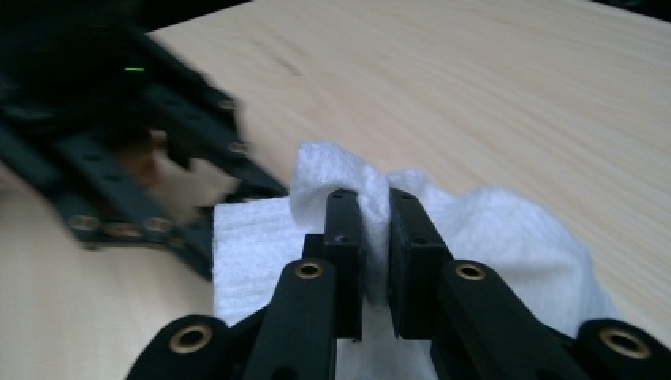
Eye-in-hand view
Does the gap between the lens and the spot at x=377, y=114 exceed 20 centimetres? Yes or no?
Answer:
Yes
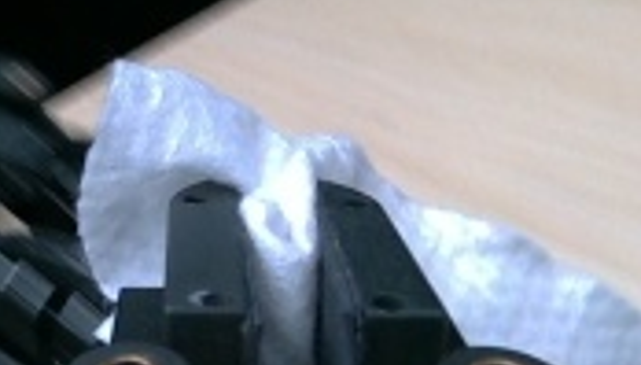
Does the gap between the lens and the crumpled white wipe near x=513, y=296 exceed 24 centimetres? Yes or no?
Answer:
No
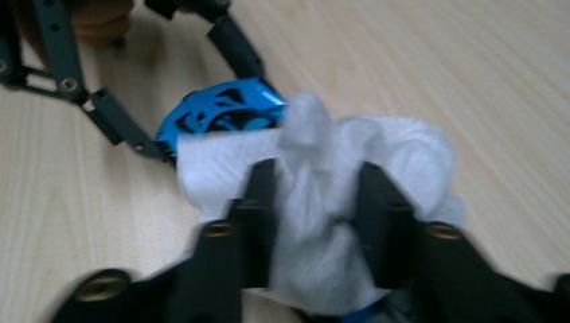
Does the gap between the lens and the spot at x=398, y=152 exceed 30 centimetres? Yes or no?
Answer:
No
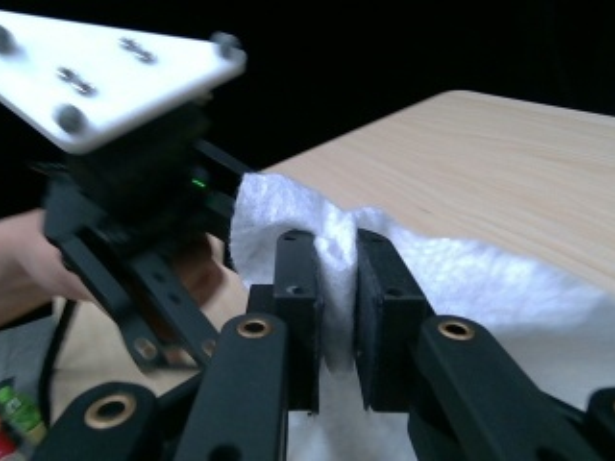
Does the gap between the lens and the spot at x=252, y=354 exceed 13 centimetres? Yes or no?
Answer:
No
